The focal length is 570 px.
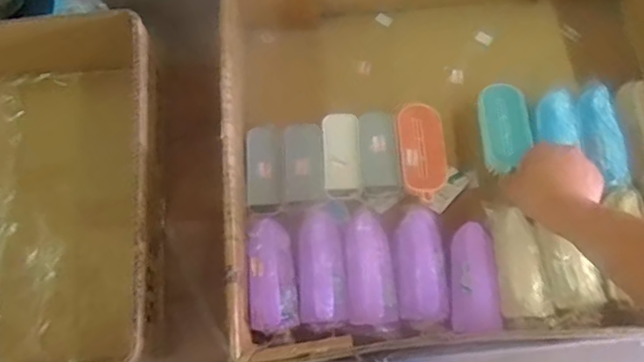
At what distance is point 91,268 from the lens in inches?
29.89

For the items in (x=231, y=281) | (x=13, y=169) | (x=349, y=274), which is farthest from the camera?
(x=13, y=169)

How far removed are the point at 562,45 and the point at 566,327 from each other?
0.407 m

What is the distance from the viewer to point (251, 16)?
80.8cm

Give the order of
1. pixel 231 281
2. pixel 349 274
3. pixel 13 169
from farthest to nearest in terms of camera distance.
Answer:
1. pixel 13 169
2. pixel 349 274
3. pixel 231 281

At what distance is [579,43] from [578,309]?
1.278 ft

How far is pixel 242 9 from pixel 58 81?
278 millimetres

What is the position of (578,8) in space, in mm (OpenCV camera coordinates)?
(369, -248, 814)

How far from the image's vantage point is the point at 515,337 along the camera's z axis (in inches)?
25.57

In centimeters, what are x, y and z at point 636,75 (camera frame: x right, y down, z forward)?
(45.1, -15.1, 81.2)

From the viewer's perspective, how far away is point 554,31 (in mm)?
824

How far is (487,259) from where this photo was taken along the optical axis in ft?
2.267

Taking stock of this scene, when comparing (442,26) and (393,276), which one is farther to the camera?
(442,26)

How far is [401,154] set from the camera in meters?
0.740

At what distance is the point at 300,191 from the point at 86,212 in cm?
30.0

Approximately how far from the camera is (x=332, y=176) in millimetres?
734

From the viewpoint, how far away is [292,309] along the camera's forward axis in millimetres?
681

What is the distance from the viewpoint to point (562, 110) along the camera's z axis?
737 millimetres

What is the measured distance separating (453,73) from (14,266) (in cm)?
65.1

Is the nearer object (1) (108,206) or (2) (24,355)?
(2) (24,355)

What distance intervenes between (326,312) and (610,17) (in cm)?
58.3

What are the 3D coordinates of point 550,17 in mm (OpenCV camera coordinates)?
(332, -238, 823)
